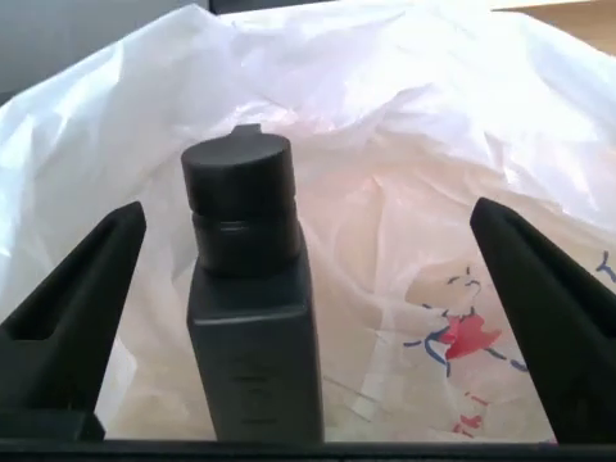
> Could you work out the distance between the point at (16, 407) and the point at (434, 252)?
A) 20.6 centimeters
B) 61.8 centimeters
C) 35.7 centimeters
A
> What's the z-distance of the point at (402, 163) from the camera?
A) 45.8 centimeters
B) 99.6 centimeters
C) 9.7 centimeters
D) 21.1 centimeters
D
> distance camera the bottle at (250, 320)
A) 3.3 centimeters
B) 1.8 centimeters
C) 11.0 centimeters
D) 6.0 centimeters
C
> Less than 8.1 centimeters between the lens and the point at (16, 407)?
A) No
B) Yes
B
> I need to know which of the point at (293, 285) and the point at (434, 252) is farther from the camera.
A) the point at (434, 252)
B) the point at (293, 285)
A
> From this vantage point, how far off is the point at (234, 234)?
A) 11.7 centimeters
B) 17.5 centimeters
A
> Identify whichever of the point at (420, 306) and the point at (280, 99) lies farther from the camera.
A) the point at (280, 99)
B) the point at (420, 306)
B
